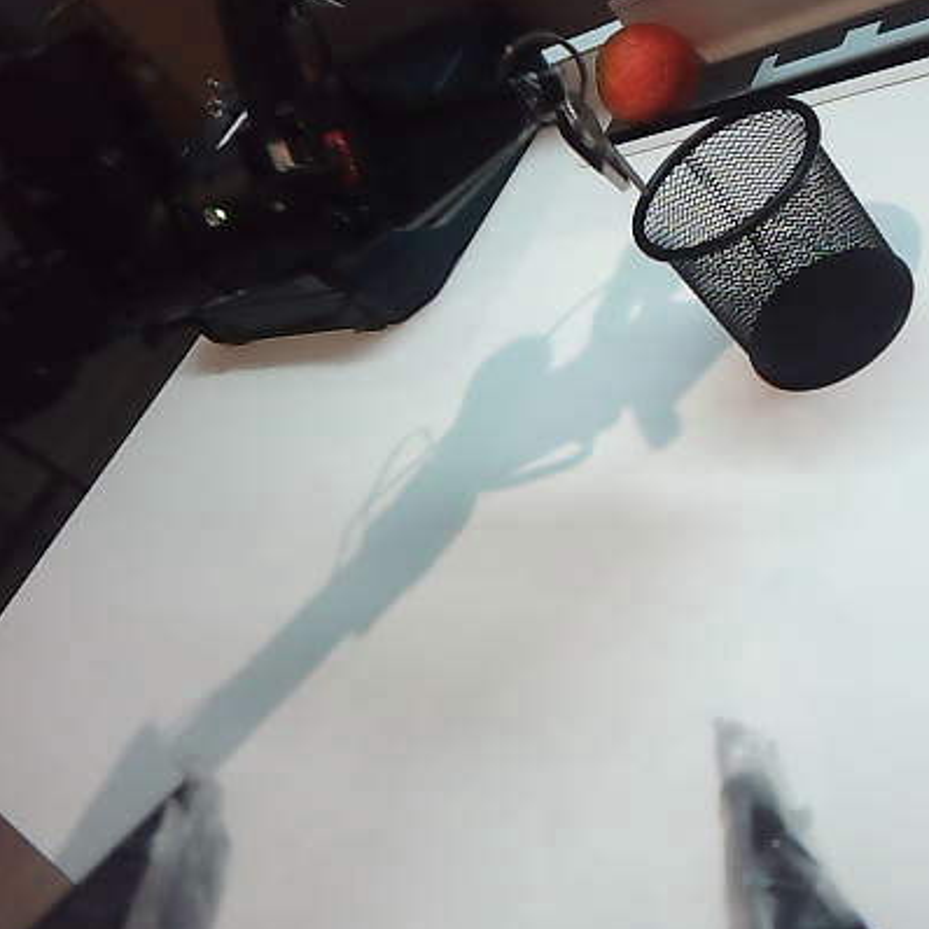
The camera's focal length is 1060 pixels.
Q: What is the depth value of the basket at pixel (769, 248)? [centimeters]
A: The basket at pixel (769, 248) is at a depth of 43.3 cm.
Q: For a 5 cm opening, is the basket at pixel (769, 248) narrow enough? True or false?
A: False.
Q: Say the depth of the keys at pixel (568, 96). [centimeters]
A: The keys at pixel (568, 96) appears at a camera distance of 41.0 cm.
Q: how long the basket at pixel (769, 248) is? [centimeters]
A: The estimated length of the basket at pixel (769, 248) is 13.0 cm.
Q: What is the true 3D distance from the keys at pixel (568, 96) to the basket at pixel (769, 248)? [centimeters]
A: The keys at pixel (568, 96) and the basket at pixel (769, 248) sit about 10.2 cm from each other.
